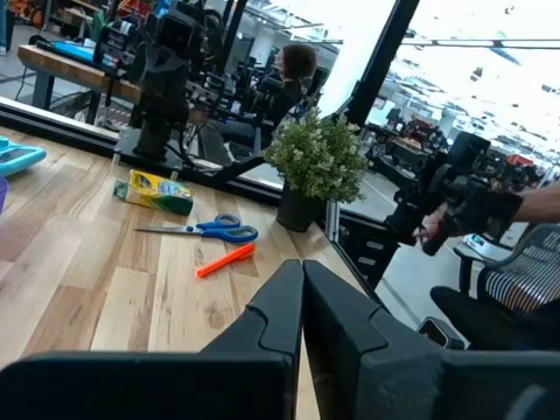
Operator: In this picture, how far from the camera is pixel [126, 194]?
Robot: The depth is 582 mm.
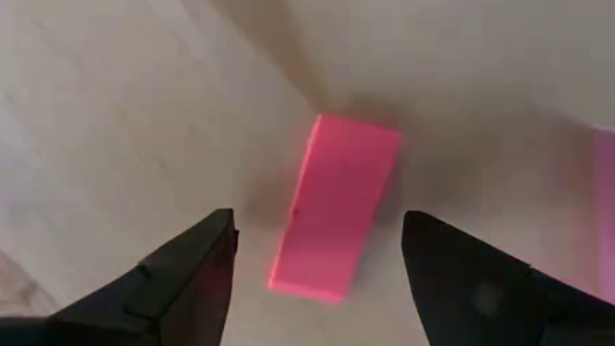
Operator: In this picture, how far from the camera is pixel [220, 270]?
Robot: The depth is 87 mm.
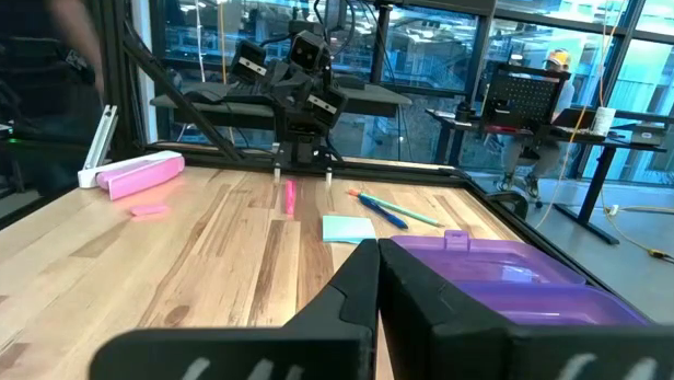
Operator: In this picture, how far from the camera is pixel [315, 260]?
Robot: The depth is 447 mm.
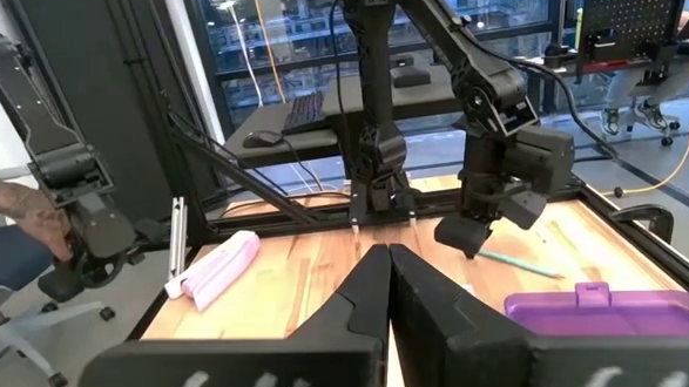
Operator: In this picture, how far from the camera is pixel [492, 312]?
Robot: The depth is 66 mm.
